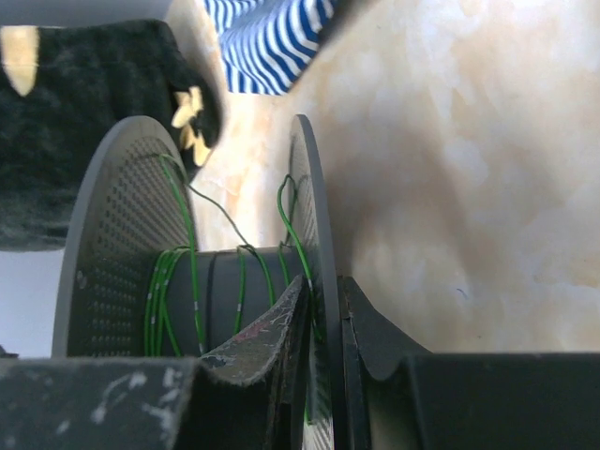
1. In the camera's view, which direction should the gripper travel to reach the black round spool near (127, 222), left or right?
Left
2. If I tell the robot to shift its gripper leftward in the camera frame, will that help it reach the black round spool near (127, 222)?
Yes
